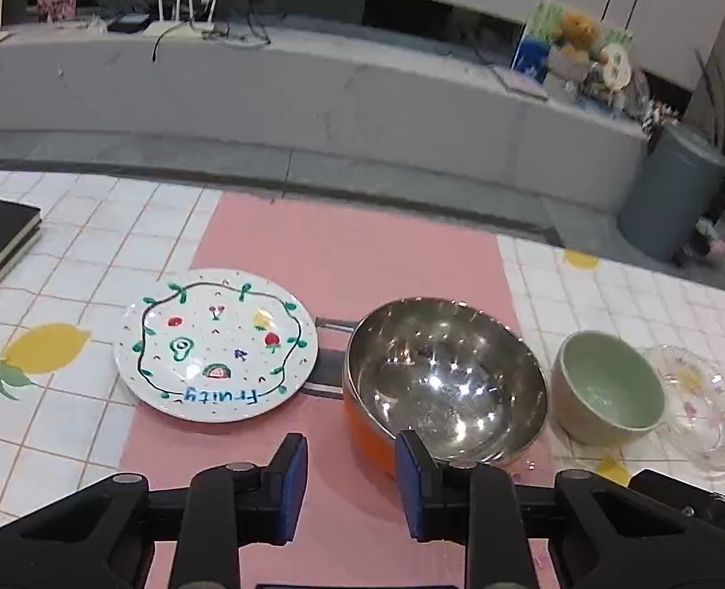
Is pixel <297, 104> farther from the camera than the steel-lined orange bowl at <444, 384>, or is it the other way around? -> pixel <297, 104>
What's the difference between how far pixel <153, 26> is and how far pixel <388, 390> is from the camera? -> 0.99 metres
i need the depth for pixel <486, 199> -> 1.51 metres
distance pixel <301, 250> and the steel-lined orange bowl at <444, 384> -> 0.20 metres
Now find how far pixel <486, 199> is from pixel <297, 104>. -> 0.62 metres
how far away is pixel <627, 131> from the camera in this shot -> 1.46 metres
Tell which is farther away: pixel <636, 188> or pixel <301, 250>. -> pixel <636, 188>
